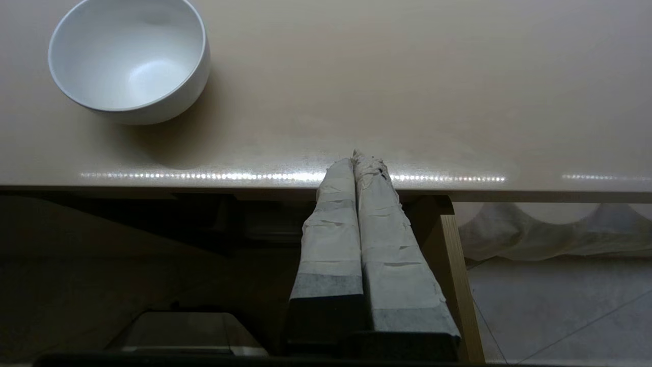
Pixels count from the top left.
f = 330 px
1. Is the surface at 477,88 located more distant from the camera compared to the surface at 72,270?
Nope
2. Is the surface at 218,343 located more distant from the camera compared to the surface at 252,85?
Yep
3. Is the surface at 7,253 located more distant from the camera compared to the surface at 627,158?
Yep
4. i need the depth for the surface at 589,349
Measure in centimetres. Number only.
118.8
